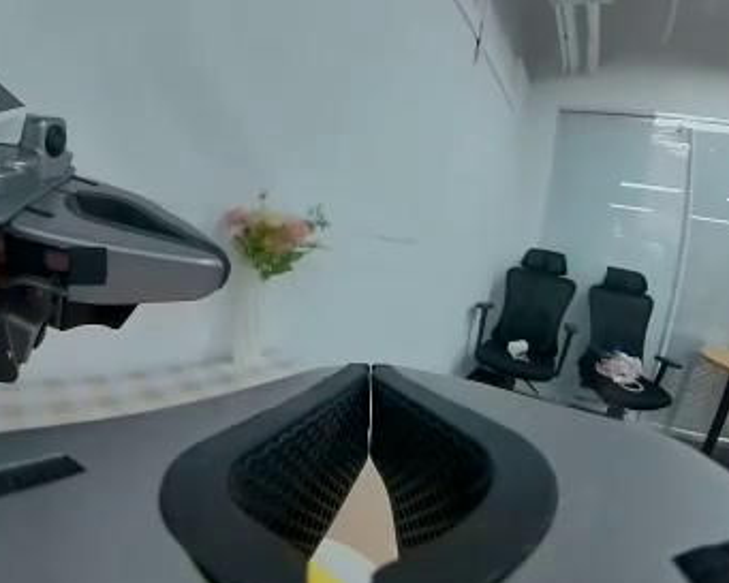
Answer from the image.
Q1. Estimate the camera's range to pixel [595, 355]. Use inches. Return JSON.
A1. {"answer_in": 73.9}

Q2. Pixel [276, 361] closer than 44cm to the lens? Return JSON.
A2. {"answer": false}

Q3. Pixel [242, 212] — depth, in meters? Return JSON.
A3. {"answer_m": 0.621}

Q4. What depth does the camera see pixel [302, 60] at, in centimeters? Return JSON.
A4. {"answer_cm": 59.4}

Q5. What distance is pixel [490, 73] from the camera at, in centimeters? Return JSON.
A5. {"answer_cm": 142.1}

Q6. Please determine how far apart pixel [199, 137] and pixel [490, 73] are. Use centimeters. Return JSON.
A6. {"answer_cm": 164.2}

